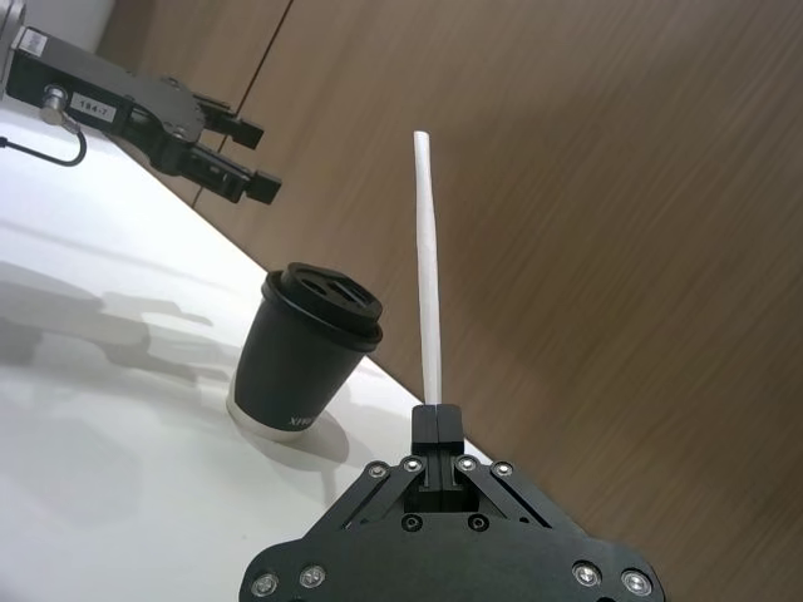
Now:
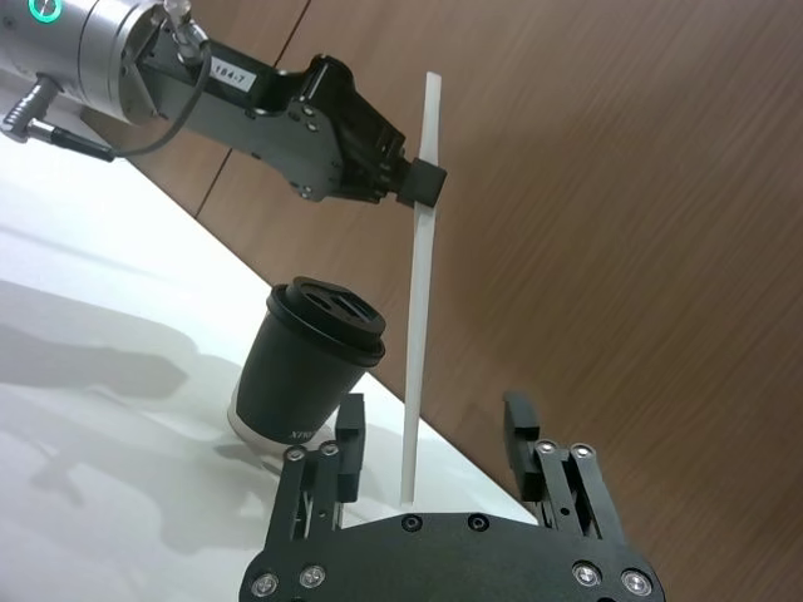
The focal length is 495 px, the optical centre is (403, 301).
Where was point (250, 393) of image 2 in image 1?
[248, 381]
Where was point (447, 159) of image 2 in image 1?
[443, 143]
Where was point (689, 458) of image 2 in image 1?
[691, 438]
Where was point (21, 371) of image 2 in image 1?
[17, 363]
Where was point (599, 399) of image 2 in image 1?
[600, 380]
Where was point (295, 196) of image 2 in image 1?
[292, 181]
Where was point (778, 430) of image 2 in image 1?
[781, 409]
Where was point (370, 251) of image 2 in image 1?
[369, 235]
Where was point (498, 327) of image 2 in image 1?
[499, 310]
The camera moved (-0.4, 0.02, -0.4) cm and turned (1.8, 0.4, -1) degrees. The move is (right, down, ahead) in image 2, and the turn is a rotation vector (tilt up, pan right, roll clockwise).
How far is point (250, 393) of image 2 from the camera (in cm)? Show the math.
Match in image 1: (248, 381)
Lens distortion: small
Without the rotation = (248, 381) rotated by (-1.8, -0.4, 1) degrees = (242, 394)
Disparity in x = 242 − 250 = -8 px, too small to triangulate
Depth by eye ≈ 32.4 cm
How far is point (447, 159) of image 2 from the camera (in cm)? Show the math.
Match in image 1: (443, 143)
Lens distortion: small
Without the rotation = (443, 143) rotated by (-1.8, -0.4, 1) degrees = (442, 161)
Disparity in x = 442 − 447 = -5 px, too small to triangulate
Depth by eye ≈ 54.4 cm
